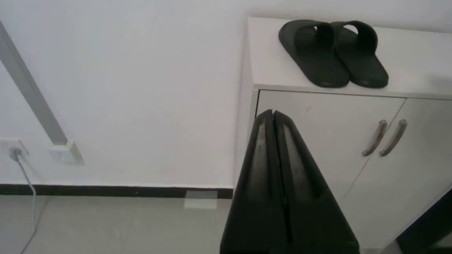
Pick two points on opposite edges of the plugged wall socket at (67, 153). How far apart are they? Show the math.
Actual span: about 8.7 cm
Edges: (53, 158), (78, 150)
Apparent span = sqrt((78 - 53)^2 + (158 - 150)^2) = 26 px
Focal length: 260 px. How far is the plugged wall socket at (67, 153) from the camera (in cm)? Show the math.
Distance = focal length * actual span / apparent span = 260 * 8.7 / 26 = 87.0 cm
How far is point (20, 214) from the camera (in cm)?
100.9
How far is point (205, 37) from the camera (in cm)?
68.6
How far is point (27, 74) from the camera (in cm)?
71.4
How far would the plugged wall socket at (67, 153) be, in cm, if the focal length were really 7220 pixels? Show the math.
Distance = focal length * actual span / apparent span = 7220 * 8.7 / 26 = 2415.9 cm
